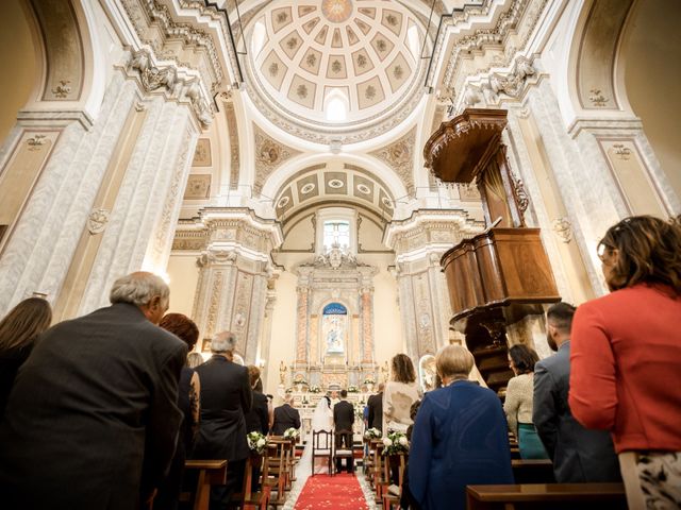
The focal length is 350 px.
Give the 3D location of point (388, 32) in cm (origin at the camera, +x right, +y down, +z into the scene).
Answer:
(185, -850, 1344)

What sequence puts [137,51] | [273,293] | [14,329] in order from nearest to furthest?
1. [14,329]
2. [137,51]
3. [273,293]

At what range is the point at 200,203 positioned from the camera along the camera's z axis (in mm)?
11672

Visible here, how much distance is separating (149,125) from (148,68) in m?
0.92

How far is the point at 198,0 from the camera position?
621cm

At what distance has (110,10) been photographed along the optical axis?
4.73 metres

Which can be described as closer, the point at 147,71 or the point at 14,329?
the point at 14,329

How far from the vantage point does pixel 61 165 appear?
13.0 ft

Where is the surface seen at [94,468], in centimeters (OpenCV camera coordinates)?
(-74, 64, 106)

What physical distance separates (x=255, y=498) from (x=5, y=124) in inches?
236

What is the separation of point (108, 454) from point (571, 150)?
511cm

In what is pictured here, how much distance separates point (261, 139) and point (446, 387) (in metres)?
12.3

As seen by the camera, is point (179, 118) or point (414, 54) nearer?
point (179, 118)

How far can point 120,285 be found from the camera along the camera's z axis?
1.46m

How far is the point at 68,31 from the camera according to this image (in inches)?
174

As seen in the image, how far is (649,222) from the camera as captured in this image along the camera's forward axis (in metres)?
1.19

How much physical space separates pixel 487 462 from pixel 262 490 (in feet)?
9.37

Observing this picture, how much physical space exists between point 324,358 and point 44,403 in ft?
45.5

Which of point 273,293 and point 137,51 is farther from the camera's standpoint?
point 273,293

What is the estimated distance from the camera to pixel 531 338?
156 inches

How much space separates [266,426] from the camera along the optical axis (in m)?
4.43

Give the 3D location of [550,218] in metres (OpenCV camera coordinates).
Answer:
(2.56, -0.45, 4.30)

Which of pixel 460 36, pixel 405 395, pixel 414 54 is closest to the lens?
pixel 405 395
